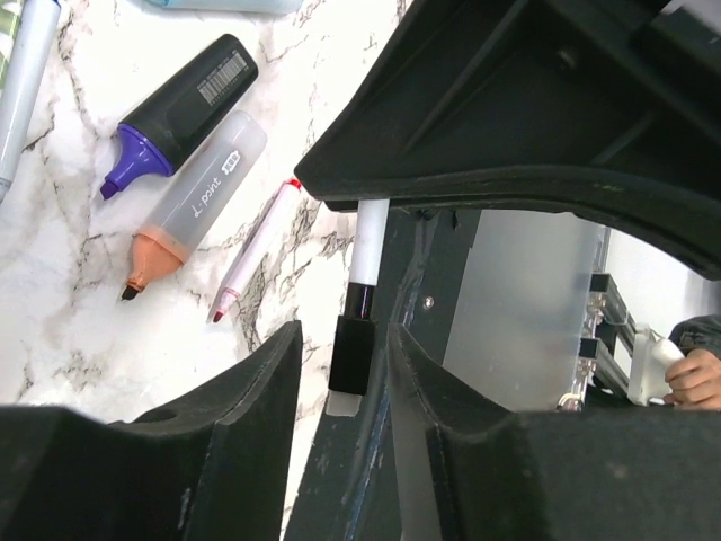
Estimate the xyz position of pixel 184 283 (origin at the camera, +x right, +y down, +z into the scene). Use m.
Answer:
(-0.084, 0.004, 0.205)

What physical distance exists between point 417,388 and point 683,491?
59 millimetres

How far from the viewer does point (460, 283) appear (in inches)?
15.50

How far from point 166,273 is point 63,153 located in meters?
0.06

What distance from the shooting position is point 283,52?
0.24m

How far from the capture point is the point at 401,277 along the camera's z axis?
0.33 metres

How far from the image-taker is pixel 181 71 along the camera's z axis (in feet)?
0.63

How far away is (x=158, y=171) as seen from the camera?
7.20 inches

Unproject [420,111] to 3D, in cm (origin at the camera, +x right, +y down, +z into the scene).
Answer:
(1.6, -4.6, 12.2)

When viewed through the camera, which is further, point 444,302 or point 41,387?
point 444,302

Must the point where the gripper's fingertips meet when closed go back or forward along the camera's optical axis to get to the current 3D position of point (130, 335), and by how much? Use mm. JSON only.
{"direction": "forward", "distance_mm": 38}

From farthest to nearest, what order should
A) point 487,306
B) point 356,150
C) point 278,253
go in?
1. point 487,306
2. point 278,253
3. point 356,150

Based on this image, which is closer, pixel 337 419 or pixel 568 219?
pixel 337 419

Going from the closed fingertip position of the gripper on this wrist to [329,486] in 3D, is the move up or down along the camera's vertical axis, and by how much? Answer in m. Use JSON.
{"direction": "down", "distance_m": 0.117}

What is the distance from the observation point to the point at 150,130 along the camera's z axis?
175 millimetres

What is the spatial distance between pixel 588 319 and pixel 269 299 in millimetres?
623

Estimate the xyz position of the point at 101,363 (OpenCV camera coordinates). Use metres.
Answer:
(-0.107, 0.036, 0.180)

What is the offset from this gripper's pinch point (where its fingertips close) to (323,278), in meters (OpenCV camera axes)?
(-0.018, -0.017, 0.123)

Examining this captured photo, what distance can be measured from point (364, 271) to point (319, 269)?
137mm

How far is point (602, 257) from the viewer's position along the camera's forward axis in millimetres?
755

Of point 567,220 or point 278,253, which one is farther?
point 567,220

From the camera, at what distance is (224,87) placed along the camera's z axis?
0.20 m

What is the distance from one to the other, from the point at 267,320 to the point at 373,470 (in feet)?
0.48

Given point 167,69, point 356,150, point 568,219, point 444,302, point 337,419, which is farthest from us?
point 568,219

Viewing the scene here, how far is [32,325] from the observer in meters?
0.16

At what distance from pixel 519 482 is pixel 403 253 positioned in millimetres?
304

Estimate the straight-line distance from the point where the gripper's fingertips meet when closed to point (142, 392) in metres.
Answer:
0.11
